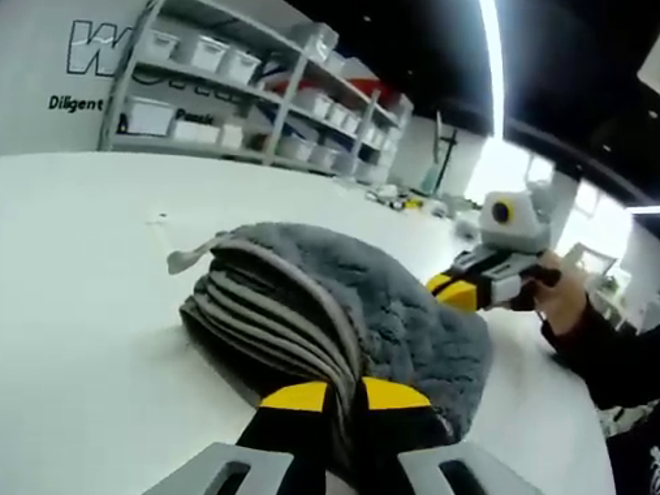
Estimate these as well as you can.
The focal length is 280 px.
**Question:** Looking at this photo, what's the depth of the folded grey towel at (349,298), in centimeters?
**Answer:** about 14 centimeters

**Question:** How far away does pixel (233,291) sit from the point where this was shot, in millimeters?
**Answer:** about 141 millimeters

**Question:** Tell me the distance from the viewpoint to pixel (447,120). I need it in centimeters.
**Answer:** about 542 centimeters

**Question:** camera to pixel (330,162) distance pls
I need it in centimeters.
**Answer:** about 389 centimeters

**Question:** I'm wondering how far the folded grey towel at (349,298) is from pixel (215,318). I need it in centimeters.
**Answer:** about 7 centimeters

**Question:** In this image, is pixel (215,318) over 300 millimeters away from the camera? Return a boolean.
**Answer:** false

